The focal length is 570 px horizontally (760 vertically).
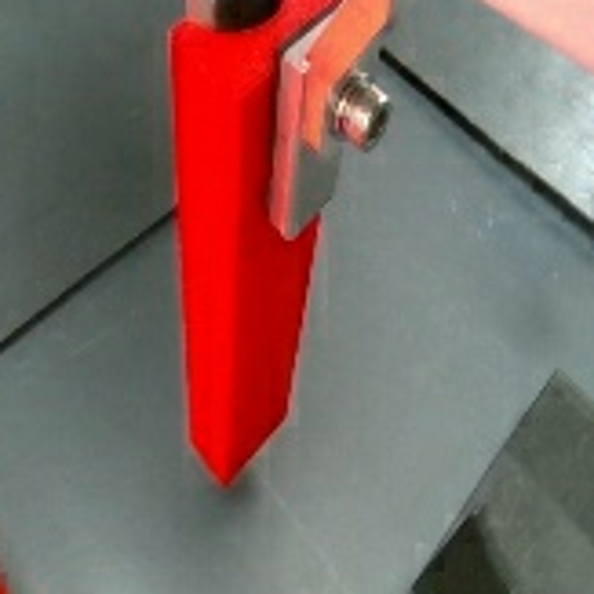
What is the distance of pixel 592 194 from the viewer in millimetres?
394

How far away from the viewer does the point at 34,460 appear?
27.5cm

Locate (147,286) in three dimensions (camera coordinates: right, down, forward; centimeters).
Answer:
(-8.9, -0.5, 33.3)

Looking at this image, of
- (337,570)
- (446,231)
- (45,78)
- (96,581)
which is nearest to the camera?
(96,581)

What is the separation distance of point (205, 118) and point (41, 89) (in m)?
0.209

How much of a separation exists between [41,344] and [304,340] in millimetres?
148

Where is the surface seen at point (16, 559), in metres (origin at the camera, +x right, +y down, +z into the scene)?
(-0.131, 0.092, 0.254)

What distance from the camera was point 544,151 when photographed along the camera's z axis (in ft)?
1.332

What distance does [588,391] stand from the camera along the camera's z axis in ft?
1.125

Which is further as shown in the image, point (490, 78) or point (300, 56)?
point (490, 78)

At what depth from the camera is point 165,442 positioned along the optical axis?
11.45 inches

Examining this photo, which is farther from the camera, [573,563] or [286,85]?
[573,563]

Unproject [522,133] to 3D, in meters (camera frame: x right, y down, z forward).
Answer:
(0.155, -0.085, 0.412)

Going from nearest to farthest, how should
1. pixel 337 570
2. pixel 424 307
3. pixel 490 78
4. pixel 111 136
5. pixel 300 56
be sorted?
pixel 300 56
pixel 337 570
pixel 111 136
pixel 424 307
pixel 490 78

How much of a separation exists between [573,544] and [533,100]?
8.90 inches

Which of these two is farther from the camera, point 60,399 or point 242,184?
point 60,399

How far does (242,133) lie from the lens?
0.131 m

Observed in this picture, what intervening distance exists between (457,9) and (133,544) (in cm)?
35.7

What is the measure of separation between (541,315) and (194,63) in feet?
0.967

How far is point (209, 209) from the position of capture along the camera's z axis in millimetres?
151

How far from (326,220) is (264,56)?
24.9 cm

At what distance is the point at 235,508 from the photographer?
11.09 inches

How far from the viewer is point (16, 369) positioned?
0.968 feet
